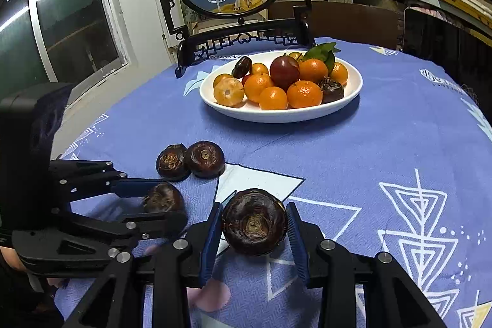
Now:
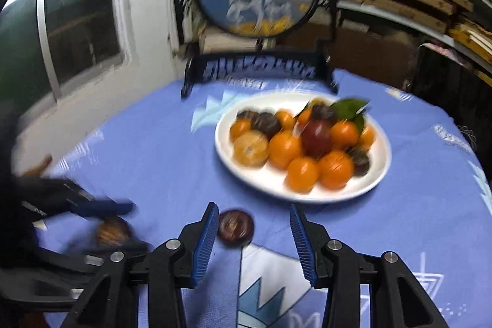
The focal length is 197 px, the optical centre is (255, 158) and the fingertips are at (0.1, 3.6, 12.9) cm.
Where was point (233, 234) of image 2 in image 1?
[208, 162]
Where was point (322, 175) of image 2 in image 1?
[293, 100]
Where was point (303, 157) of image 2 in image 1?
[272, 86]
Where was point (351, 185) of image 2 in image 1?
[321, 106]
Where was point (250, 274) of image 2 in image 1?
[226, 186]
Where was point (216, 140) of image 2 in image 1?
[200, 92]
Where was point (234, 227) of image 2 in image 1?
[207, 155]
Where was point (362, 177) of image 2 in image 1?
[334, 101]
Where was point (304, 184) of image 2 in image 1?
[275, 106]
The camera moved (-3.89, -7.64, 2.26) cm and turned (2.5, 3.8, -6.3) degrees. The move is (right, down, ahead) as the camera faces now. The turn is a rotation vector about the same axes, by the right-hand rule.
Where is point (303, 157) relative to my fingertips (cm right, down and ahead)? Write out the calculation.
Same point in image 1: (272, 86)
Lens distortion: small
With the camera's turn undone = (272, 86) rotated by (-2.5, -3.8, 6.3) degrees = (266, 97)
Shift in y = 97 − 157 = -60 px
Pixels from centre = 97 − 158 = -61 px
Depth = (focal length × move down − pixels from centre × move ahead) ÷ shift = (197 × (-7.64) − (-61) × 2.26) ÷ (-60) = (-1505.08 − (-137.86)) ÷ (-60) = -1367.22 ÷ (-60) = 22.8 cm
Right of the camera = (x − centre x) × depth ÷ focal length = (303 − 255) × 22.8 ÷ 197 = 5.6 cm
Down from the camera = (y − centre y) × depth ÷ focal length = (157 − 158) × 22.8 ÷ 197 = -0.1 cm
From the fingertips = (right, down, depth) − fingertips = (5.6, -0.1, 22.8) − (0.1, 3.6, 12.9) = (5.5, -3.7, 9.9) cm
Between the fingers? no
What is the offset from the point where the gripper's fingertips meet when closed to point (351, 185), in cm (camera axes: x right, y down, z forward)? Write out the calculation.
Same point in image 1: (321, 106)
Lens distortion: too large to triangulate
Depth by eye ≈ 22.1 cm
Right of the camera ≈ 11.8 cm
Down from the camera ≈ 3.4 cm
From the fingertips = (right, down, depth) − fingertips = (11.8, 3.4, 22.1) − (0.1, 3.6, 12.9) = (11.7, -0.2, 9.2) cm
Between the fingers? no
